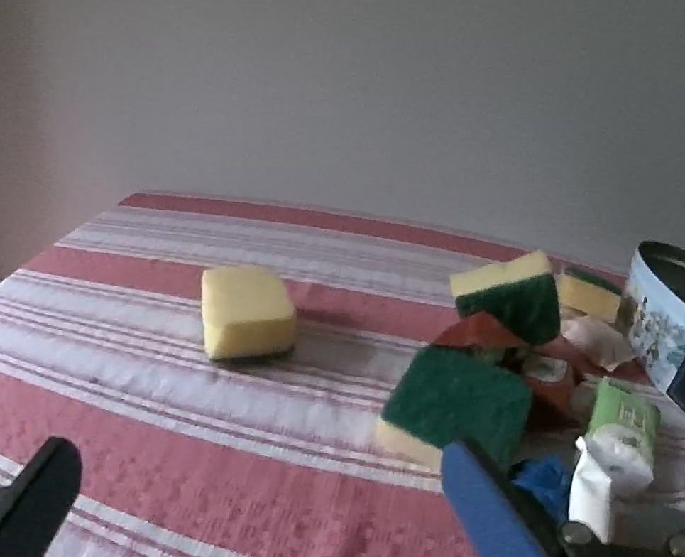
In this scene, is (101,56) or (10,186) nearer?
(101,56)

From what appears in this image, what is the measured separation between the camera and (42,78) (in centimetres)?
44.8

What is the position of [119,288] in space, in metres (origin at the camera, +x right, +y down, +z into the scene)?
(-0.170, 0.006, 0.308)

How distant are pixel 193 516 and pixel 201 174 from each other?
1.409 ft

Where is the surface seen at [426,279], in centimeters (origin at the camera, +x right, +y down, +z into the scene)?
(7.3, 0.0, 37.6)

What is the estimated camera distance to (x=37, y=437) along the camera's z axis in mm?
172

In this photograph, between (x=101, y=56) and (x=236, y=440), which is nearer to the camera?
(x=236, y=440)

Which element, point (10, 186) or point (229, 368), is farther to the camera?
point (10, 186)

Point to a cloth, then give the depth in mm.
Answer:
[201,472], 178 mm

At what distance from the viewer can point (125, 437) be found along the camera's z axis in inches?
7.37

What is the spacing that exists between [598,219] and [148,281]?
49.9cm

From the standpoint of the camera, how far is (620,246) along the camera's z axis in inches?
18.96

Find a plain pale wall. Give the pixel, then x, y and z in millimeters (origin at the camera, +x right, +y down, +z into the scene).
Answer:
(308,45), at (-26, -252, 428)

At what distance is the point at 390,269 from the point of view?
1.258 ft

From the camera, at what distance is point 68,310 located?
10.78 inches

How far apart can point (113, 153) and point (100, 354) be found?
14.38 inches

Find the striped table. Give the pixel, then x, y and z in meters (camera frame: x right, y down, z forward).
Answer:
(201, 543), at (-0.053, 0.106, 0.147)

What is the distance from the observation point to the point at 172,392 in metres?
0.221

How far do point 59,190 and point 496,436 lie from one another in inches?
24.29

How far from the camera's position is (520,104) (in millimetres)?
429
